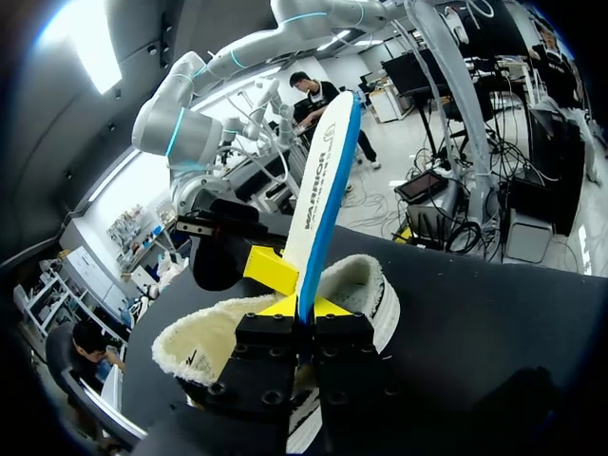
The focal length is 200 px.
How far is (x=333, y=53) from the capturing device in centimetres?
435.2

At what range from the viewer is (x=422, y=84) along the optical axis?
767 mm

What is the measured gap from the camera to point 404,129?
2.645m

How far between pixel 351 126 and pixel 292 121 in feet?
5.882

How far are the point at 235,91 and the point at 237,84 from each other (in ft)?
0.707

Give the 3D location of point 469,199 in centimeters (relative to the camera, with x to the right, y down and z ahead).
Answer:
(86.2, -12.7, 79.1)

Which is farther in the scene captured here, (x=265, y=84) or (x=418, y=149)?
(x=418, y=149)

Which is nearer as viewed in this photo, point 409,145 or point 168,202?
point 409,145

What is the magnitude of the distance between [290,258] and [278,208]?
2042mm

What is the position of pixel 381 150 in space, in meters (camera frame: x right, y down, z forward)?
(1.012, -0.971, 2.434)

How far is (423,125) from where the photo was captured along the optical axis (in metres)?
2.419

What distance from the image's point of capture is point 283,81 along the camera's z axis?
170.19 inches

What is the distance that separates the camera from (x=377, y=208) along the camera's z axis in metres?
1.574

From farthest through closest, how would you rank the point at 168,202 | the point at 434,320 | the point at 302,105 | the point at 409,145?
the point at 168,202
the point at 302,105
the point at 409,145
the point at 434,320

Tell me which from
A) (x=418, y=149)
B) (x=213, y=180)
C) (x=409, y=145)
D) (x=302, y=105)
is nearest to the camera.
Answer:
(x=213, y=180)

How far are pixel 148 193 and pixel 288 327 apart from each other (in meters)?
4.994

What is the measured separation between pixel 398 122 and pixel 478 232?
10.344ft

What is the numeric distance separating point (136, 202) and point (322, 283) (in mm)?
5013

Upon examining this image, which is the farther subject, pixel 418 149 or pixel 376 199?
pixel 418 149

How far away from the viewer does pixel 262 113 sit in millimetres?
1272

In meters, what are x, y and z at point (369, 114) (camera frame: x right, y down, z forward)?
(1.541, -2.645, 4.212)

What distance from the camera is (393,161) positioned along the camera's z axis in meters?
2.030

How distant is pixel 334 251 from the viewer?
26.9cm
